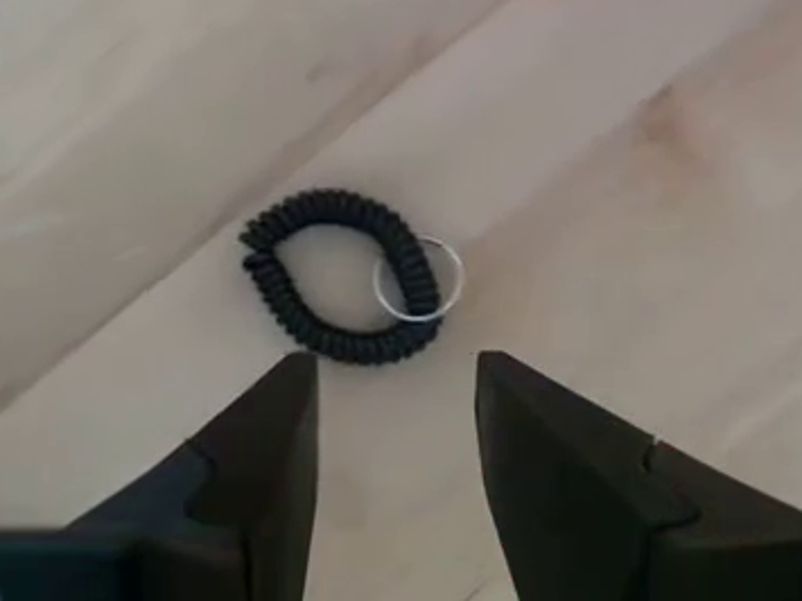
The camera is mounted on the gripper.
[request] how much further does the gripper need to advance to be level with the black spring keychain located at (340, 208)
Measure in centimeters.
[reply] 10.0 cm
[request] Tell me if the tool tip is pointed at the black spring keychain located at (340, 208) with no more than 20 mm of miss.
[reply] Yes
